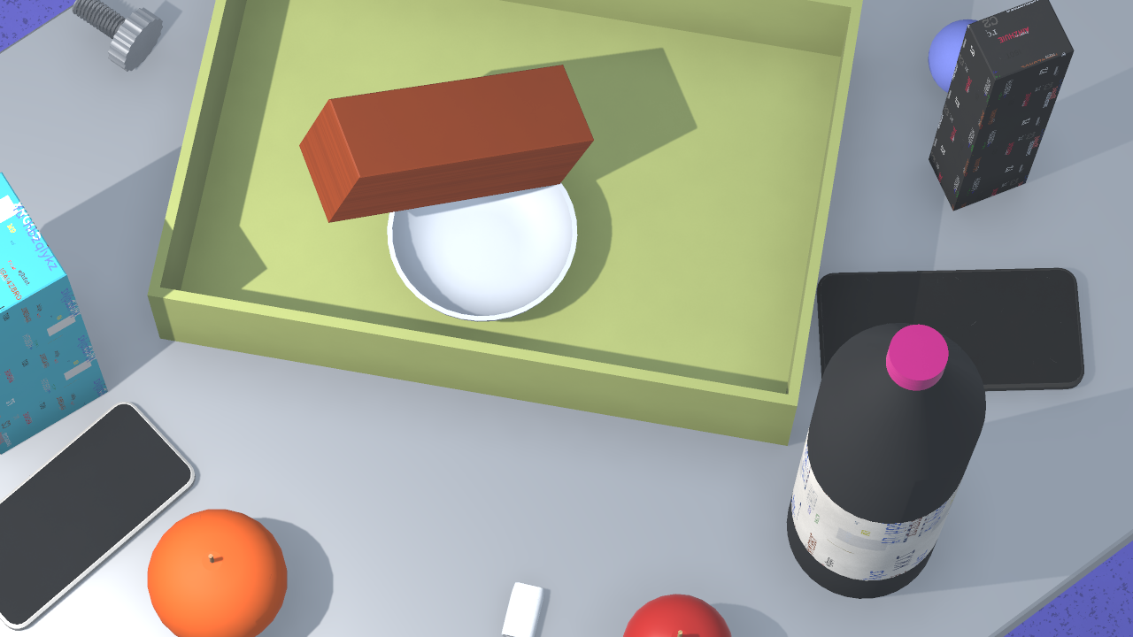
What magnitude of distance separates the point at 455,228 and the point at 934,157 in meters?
0.29

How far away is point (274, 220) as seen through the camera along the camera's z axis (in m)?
2.09

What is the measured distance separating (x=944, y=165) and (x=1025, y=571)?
251 millimetres

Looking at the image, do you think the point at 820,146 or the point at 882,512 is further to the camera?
the point at 820,146

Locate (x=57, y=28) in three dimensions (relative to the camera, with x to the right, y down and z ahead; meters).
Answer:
(-0.314, -0.179, 2.136)

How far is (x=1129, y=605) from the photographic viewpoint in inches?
111.72

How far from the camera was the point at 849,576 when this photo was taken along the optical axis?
1979mm

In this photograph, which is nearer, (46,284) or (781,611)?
(46,284)

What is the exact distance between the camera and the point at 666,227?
2093mm

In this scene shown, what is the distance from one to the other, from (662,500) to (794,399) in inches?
4.38

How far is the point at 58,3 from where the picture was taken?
9.871 ft

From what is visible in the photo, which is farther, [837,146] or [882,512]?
[837,146]

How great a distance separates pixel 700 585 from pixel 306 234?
320 mm

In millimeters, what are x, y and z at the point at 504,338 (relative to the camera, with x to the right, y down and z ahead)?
(-37, 12, 2068)

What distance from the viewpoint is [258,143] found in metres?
2.11

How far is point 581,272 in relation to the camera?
208.3 centimetres

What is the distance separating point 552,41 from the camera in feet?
7.00
